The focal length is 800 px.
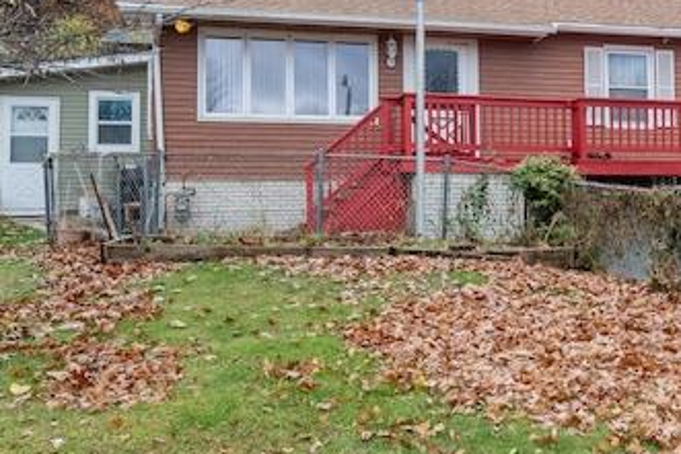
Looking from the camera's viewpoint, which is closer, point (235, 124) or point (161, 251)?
point (161, 251)

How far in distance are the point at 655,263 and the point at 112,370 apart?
5.55 metres

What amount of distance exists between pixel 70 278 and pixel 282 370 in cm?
460

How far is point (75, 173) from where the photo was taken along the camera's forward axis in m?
16.6

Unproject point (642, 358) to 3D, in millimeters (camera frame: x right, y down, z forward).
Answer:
(2243, 986, 5734)

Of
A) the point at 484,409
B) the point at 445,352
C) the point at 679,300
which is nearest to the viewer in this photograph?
the point at 484,409

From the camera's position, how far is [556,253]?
1008 cm

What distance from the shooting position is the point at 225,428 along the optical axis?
4.81m

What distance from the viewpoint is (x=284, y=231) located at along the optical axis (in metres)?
12.2

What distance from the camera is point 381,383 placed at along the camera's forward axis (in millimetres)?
5399

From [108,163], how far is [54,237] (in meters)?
3.34

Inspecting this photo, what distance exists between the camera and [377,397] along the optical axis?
5.20 m

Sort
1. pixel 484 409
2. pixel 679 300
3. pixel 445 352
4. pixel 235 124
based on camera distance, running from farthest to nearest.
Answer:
pixel 235 124, pixel 679 300, pixel 445 352, pixel 484 409

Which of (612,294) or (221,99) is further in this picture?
(221,99)

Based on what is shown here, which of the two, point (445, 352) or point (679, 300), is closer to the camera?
point (445, 352)

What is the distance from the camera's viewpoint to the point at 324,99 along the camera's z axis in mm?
14778

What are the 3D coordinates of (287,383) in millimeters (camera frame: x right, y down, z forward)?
(-336, 1033, 5478)

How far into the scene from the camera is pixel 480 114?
1302 cm

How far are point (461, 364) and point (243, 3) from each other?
9997 mm

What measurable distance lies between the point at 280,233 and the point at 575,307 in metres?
5.08

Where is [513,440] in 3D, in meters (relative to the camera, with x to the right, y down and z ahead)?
(0.97, 1.20, 4.44)

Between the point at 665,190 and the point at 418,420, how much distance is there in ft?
15.8

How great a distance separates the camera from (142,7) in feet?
42.9
